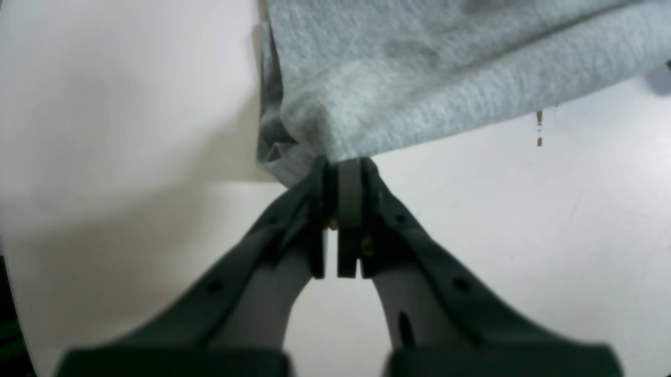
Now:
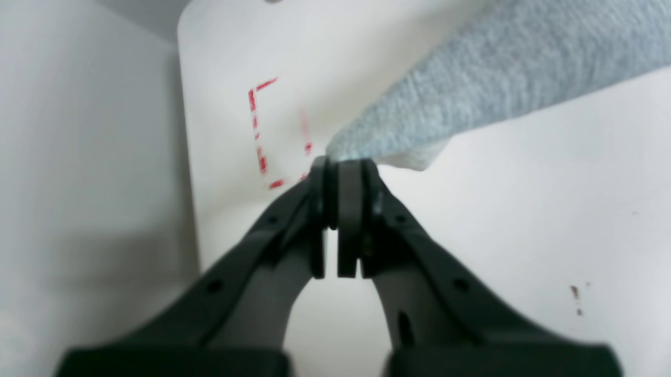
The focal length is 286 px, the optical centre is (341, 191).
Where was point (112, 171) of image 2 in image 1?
out of view
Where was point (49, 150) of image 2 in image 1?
out of view
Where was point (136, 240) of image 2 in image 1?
out of view
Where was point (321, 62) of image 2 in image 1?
out of view
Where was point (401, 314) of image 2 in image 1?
on the gripper
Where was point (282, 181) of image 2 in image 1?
out of view
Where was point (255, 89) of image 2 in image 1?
out of view
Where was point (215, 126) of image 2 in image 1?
out of view
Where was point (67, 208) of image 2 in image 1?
out of view
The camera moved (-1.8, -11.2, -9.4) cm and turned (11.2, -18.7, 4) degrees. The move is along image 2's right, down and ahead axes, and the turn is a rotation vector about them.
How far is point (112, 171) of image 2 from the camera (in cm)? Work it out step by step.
In image 1: out of view, so can't triangulate
Estimated depth ~ 50.2 cm
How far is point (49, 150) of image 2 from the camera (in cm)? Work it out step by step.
In image 1: out of view, so can't triangulate
Estimated depth ~ 44.1 cm
